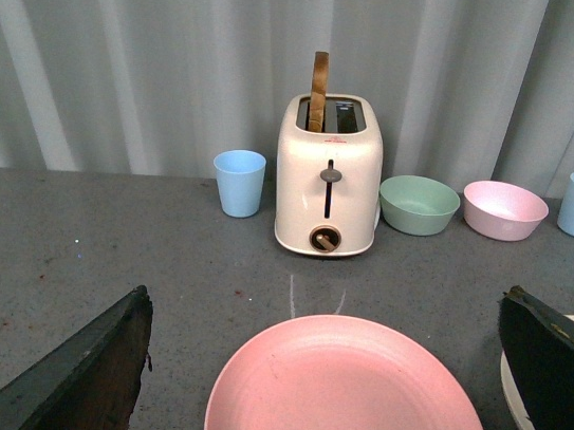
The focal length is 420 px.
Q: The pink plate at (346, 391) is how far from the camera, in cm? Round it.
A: 40
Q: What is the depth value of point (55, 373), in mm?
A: 69
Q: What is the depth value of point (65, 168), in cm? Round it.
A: 77
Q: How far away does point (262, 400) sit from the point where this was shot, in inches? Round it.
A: 15
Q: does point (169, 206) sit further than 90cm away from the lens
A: no
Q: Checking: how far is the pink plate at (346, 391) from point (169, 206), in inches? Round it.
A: 16
